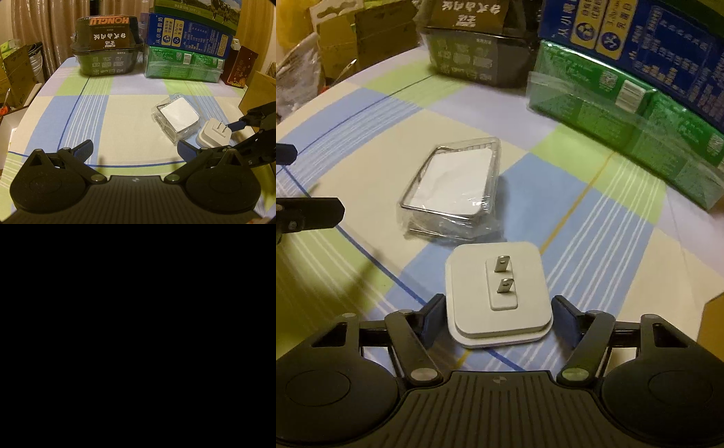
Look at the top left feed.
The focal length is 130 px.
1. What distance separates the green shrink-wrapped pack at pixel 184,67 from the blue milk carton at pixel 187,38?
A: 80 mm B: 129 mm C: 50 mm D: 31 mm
A
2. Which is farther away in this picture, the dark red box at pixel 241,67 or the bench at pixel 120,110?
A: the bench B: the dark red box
B
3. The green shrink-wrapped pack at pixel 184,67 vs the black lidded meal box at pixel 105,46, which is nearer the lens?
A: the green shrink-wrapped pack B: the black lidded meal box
B
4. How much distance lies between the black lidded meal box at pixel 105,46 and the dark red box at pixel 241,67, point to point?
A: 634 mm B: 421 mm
B
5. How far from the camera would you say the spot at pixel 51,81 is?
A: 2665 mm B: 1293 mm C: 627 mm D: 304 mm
D
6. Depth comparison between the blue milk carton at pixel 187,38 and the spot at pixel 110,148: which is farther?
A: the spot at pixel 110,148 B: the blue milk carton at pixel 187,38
B
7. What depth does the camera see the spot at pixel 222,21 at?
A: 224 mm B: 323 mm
A
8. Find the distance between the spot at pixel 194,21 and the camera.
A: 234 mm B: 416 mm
A
